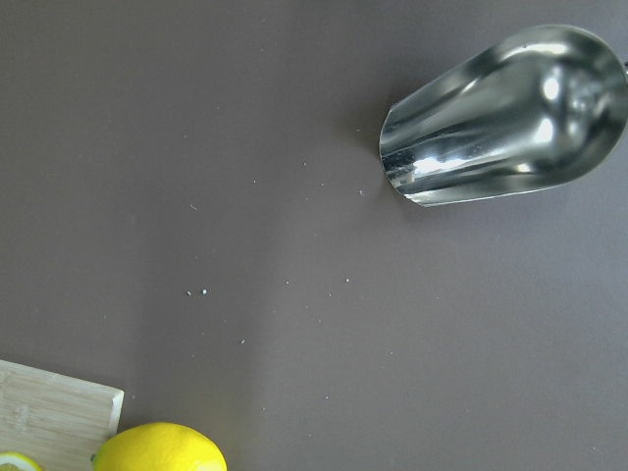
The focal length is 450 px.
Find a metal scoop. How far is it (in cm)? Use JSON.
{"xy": [505, 118], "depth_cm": 29.3}
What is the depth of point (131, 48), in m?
0.317
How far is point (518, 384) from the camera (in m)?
0.330
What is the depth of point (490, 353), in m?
0.329
